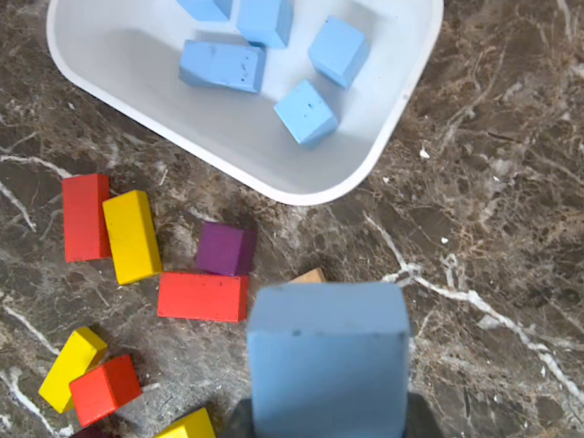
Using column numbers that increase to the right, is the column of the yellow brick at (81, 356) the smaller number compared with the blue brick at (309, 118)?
yes
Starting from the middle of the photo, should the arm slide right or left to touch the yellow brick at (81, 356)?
left
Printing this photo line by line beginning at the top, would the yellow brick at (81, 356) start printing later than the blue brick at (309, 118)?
yes
